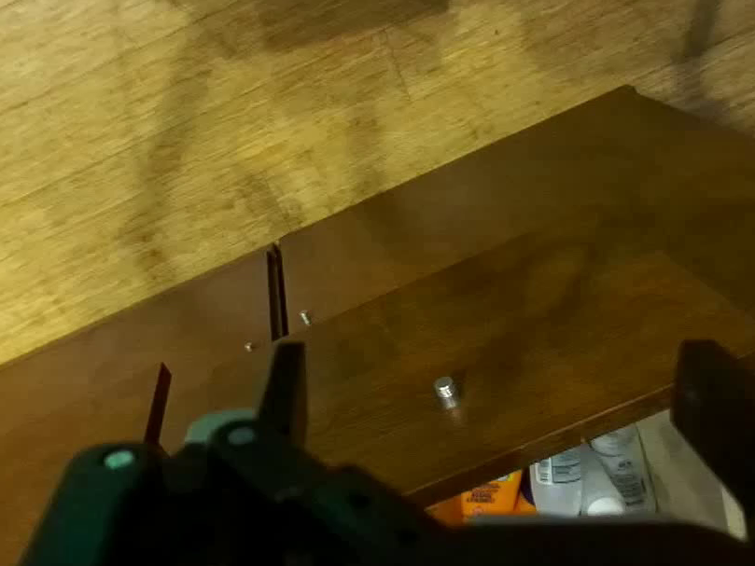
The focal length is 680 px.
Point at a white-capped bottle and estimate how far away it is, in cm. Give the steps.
Location: (562, 500)
Edge pixels: (530, 481), (580, 481)
Span in the image = 580 - 530 = 50 px
Real span: about 3.8 cm
Distance from the camera = focal length * real span / span in the image = 680 * 3.8 / 50 = 51.7 cm
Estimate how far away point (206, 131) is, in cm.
119.2
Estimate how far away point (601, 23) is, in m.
1.207
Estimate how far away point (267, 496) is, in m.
0.100
